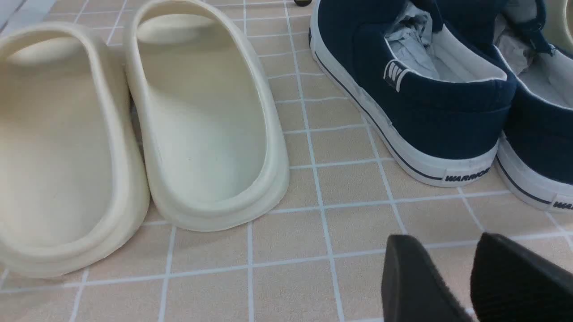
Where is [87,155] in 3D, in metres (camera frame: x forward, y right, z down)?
(0.286, -0.142, -0.007)

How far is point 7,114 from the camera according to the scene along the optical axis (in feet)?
0.99

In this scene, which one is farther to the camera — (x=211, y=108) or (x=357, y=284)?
(x=211, y=108)

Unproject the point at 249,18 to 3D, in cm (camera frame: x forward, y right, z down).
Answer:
(46.1, -4.4, -16.9)

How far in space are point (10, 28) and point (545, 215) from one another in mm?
555

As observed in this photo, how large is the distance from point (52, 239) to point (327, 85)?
245 millimetres

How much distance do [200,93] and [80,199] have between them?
119 millimetres

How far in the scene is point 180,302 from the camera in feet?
0.74

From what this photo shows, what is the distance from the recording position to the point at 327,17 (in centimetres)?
35.2

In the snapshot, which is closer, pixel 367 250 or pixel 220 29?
pixel 367 250

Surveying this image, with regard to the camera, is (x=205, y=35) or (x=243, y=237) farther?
(x=205, y=35)

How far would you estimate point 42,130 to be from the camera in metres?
0.30

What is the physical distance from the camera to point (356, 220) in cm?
26.2

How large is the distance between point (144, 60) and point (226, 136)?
9.5cm

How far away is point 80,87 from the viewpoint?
1.053ft

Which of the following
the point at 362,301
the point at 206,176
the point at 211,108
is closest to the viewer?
the point at 362,301

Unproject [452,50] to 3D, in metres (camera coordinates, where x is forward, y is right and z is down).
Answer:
(0.303, 0.122, -0.086)

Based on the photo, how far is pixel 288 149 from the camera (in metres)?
0.31

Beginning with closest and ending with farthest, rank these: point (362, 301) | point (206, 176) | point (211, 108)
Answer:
point (362, 301)
point (206, 176)
point (211, 108)

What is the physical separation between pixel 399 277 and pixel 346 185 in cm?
18.9

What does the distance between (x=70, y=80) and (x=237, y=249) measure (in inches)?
7.88

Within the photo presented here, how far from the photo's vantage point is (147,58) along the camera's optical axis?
0.32m

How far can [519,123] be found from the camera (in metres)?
0.26
